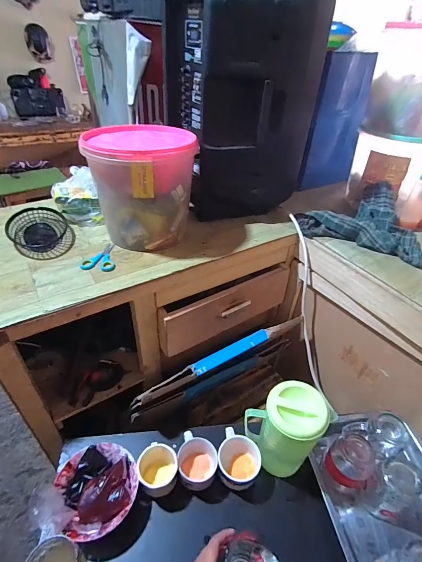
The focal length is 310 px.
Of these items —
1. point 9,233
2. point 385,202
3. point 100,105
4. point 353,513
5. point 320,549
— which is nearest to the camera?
point 320,549

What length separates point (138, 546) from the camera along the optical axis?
22.06 inches

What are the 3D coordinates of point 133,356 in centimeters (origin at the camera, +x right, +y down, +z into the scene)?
(-23.0, 22.4, 90.3)

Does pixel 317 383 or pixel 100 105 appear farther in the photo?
pixel 100 105

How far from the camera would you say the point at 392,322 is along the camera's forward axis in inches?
27.65

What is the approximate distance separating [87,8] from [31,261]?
1.30 metres

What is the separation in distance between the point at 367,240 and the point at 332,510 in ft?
2.03

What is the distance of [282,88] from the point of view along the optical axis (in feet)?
2.31

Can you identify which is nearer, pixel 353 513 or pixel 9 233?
pixel 353 513

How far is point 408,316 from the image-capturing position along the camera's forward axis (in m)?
0.67

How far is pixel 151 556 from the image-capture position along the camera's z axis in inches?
21.72

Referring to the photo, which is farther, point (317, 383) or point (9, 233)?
point (317, 383)

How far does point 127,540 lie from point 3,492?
3.407 feet

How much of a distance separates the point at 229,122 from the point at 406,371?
749mm

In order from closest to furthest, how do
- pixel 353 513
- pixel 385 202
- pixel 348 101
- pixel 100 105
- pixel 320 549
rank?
pixel 320 549, pixel 353 513, pixel 385 202, pixel 348 101, pixel 100 105

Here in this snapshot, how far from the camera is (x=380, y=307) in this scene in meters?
0.72

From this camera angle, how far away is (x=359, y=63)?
3.388 feet

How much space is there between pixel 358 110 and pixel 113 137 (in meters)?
0.88

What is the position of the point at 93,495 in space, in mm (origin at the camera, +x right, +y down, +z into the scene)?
(-216, 394, 562)

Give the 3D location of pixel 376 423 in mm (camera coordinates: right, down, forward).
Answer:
(351, 303, 649)

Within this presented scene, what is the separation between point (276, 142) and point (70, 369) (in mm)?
801

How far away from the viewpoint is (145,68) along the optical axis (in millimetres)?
1108

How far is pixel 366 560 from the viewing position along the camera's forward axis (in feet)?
1.82
